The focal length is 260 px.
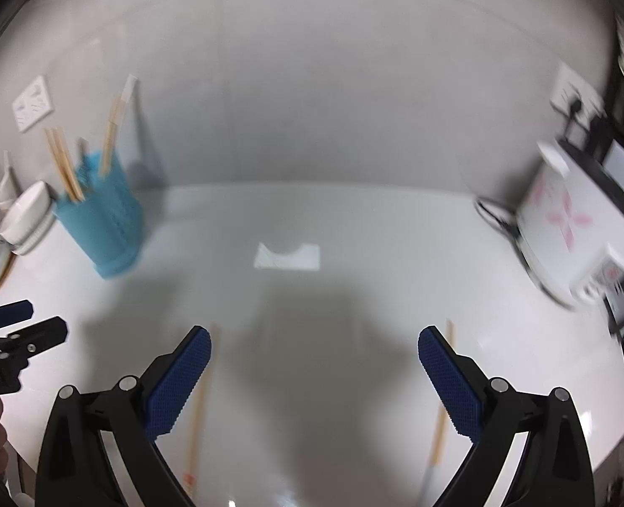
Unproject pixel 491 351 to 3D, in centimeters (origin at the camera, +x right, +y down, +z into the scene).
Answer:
(21.3, 11.6, 23.8)

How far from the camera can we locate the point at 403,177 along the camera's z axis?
0.394 metres

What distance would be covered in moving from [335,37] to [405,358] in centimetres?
37.8

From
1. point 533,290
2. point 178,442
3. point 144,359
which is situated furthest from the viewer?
point 533,290

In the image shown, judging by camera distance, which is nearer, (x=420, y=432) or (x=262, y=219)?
(x=420, y=432)

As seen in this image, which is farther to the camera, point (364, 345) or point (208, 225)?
point (208, 225)

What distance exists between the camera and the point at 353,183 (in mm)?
409

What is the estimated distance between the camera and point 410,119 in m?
0.313

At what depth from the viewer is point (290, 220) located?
36.0 centimetres

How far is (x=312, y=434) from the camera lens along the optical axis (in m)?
0.194

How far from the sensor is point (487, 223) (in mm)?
371

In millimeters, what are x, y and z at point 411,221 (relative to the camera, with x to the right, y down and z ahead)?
(148, -48, 365)

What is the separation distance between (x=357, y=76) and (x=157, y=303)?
38.0cm

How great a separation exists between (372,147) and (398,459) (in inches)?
15.55

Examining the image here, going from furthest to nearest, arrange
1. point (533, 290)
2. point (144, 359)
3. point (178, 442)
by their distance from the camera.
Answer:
point (533, 290) > point (144, 359) > point (178, 442)

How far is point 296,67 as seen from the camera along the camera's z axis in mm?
266

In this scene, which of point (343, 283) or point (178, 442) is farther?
point (343, 283)

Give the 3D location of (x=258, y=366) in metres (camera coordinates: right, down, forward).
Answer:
(-0.053, 0.111, 0.236)

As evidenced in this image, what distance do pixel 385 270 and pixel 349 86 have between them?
0.244 m

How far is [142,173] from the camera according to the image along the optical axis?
15.21 inches

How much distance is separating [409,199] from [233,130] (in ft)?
0.969

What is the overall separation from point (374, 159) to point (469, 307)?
25.4 centimetres

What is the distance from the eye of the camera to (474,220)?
0.374m
